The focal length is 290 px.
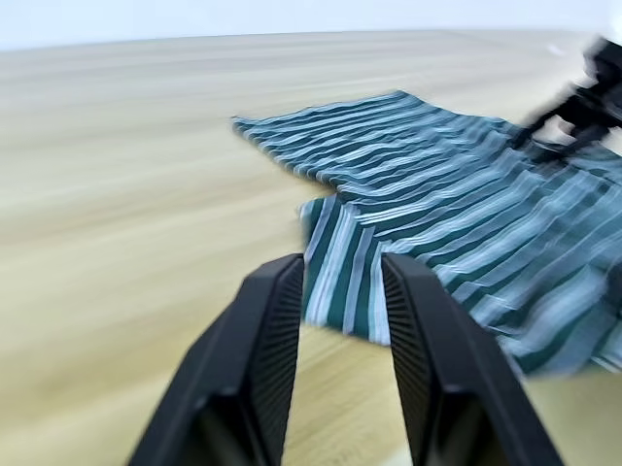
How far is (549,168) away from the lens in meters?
0.337

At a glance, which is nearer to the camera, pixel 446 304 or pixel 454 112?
pixel 446 304

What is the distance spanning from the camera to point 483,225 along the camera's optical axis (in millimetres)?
261

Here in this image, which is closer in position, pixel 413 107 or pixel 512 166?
pixel 512 166

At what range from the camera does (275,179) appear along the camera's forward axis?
0.976 feet

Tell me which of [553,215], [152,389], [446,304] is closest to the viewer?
[446,304]

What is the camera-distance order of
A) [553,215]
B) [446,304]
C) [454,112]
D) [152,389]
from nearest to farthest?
[446,304]
[152,389]
[553,215]
[454,112]

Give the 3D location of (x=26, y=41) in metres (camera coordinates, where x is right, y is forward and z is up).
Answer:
(-0.528, 0.517, 0.382)

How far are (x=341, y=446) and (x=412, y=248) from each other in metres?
0.149

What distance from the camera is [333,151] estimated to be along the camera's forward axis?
1.070ft

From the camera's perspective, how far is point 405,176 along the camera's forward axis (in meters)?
0.305

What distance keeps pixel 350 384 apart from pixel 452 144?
325mm

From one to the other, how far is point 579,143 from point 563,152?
0.018 m

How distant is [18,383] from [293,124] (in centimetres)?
33.8

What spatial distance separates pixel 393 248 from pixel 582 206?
211 millimetres

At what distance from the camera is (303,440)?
0.139 m

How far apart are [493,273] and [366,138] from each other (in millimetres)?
215

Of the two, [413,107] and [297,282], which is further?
[413,107]

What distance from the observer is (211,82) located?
457 millimetres

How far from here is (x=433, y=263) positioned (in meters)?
0.225

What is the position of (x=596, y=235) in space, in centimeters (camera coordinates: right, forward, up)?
(24.5, 25.6, 1.3)

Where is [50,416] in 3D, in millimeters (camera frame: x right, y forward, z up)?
(-127, 138, -79)

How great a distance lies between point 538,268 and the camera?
227 mm
